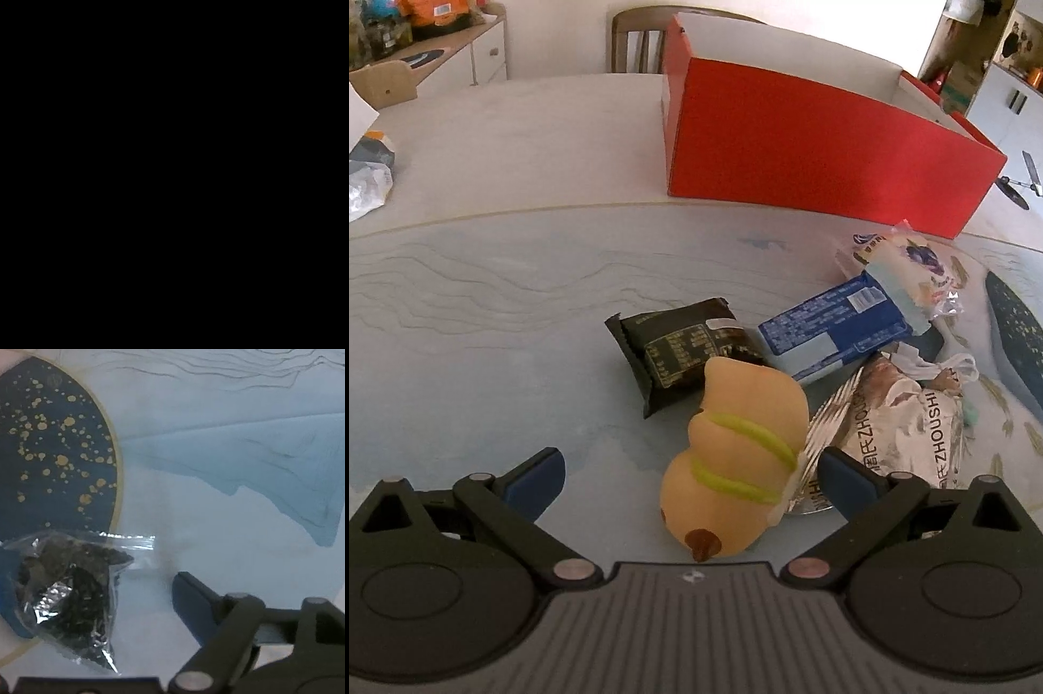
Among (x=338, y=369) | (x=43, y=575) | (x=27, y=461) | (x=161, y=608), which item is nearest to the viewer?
(x=43, y=575)

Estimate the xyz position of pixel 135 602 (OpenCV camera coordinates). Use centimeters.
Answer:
(-1.6, 3.8, 16.6)

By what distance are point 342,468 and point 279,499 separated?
6.1cm

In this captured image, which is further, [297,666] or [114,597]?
[114,597]

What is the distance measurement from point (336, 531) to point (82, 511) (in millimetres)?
147

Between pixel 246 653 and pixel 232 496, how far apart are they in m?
0.133

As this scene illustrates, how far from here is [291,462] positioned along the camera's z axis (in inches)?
8.58

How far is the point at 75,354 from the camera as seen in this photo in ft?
0.770

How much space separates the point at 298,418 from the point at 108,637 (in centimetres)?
19.1

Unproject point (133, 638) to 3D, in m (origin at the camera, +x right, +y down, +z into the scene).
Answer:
(-0.016, 0.054, 0.158)

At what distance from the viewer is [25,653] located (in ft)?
0.477

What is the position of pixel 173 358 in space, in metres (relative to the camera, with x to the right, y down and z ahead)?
(0.005, -0.118, 0.246)

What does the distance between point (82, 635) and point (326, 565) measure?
5.35 inches

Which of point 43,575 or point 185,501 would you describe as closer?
point 43,575

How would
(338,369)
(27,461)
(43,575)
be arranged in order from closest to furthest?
(43,575) → (27,461) → (338,369)

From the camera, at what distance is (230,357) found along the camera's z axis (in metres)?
0.257

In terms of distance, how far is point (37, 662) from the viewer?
145 millimetres

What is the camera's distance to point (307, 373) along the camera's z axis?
10.44 inches

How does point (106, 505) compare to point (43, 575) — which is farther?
point (106, 505)

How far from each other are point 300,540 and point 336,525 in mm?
30

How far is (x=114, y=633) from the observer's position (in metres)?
0.157

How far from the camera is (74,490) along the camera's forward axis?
0.608 feet

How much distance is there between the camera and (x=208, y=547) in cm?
18.4
